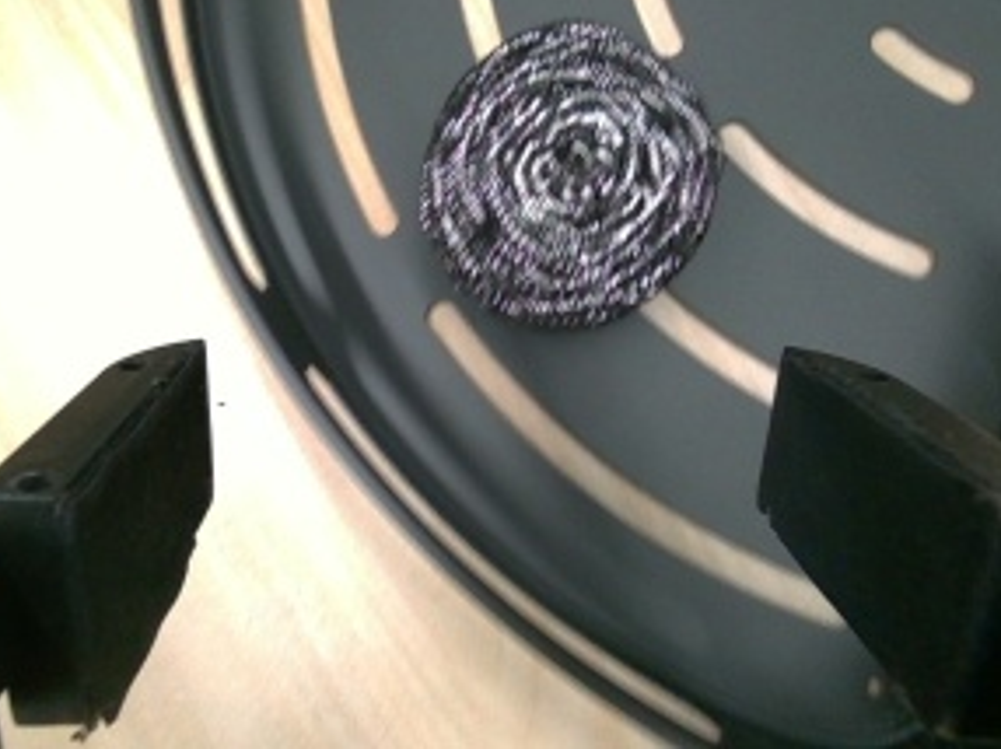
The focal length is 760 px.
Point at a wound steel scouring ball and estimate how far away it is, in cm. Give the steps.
Pixel: (572, 173)
Edge pixels: (469, 293), (662, 67)
Size in the image = sqrt((662 - 469)^2 + (293 - 67)^2) = 297 px
Physical size ≈ 5.7 cm
Depth = focal length * physical size / size in the image = 760 * 5.7 / 297 = 14.6 cm
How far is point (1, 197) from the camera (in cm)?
20.3
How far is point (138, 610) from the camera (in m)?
0.077
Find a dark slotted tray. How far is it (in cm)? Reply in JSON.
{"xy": [897, 173], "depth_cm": 17.4}
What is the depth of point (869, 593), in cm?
7.8
